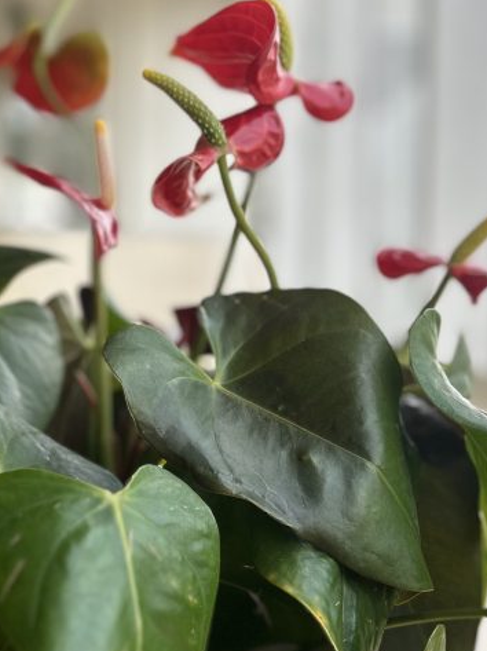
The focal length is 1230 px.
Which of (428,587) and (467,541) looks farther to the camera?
(467,541)

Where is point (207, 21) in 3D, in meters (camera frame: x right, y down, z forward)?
(-0.01, -0.11, 0.46)

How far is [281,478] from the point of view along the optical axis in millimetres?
388

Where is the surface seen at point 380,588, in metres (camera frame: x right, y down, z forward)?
(0.05, 0.09, 0.41)

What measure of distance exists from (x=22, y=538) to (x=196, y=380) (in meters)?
0.10

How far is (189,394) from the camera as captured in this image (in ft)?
1.28

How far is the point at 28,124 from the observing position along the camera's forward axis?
163 inches

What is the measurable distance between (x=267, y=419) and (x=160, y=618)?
0.32ft

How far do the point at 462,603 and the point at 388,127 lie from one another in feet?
5.11

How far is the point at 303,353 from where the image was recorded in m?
0.42

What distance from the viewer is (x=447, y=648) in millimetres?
491

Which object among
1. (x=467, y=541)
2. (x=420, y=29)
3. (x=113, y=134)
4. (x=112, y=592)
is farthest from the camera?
(x=113, y=134)

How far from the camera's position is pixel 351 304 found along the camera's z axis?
1.41 feet

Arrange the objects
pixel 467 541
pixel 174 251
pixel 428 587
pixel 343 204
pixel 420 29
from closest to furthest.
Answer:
1. pixel 428 587
2. pixel 467 541
3. pixel 174 251
4. pixel 420 29
5. pixel 343 204

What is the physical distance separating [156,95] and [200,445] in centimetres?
336

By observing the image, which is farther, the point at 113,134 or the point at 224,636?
the point at 113,134

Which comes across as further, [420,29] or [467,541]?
[420,29]

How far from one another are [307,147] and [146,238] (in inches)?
63.5

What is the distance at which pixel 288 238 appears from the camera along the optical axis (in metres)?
3.00

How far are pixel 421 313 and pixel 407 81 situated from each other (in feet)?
4.77

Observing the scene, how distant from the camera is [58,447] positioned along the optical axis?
1.37ft

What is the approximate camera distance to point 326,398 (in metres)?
0.41

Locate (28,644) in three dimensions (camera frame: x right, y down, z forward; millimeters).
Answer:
(-53, 79, 299)
